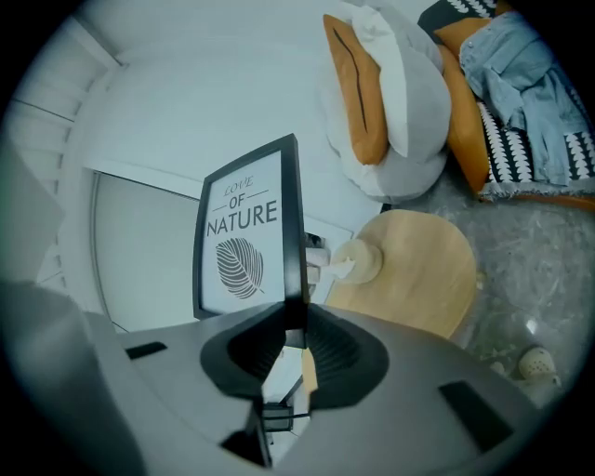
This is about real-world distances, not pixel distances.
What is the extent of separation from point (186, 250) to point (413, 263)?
131.6 centimetres

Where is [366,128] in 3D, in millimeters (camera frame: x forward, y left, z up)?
(285, -176, 274)

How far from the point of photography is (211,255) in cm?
13.9

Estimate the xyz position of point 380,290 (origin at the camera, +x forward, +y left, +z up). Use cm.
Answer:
(41.3, -27.8, -18.2)

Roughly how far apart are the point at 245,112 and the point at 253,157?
31.65 inches

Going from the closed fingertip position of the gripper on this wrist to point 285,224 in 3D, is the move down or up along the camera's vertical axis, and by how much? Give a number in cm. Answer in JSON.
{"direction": "up", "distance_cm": 6.3}

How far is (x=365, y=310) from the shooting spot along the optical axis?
0.442m

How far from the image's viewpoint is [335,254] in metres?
0.590

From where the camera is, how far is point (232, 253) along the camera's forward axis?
5.11 inches

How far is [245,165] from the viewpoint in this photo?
5.66 inches

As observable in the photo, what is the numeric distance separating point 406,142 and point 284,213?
36.0 centimetres

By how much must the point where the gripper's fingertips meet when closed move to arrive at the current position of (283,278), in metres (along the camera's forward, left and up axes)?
(0.006, 0.005, 0.018)

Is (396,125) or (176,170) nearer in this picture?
(396,125)

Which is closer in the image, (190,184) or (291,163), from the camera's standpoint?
(291,163)

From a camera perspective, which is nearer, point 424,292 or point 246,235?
point 246,235

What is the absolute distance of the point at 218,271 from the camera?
0.133 metres

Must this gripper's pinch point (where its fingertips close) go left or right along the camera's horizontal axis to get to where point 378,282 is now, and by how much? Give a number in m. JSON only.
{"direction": "right", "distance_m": 0.286}

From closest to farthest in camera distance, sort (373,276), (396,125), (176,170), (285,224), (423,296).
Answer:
(285,224), (396,125), (423,296), (373,276), (176,170)

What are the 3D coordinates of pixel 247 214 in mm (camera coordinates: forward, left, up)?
(131, 49, 21)

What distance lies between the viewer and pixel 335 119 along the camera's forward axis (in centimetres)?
64.7

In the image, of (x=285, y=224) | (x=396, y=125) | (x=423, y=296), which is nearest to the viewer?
(x=285, y=224)

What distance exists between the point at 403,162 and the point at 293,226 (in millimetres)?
396

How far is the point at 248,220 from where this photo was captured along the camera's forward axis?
0.130m

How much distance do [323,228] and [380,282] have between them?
48.3 centimetres

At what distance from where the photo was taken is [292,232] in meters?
0.116

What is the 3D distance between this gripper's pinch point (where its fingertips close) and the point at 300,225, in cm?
6.3

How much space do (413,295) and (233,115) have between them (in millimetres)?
1113
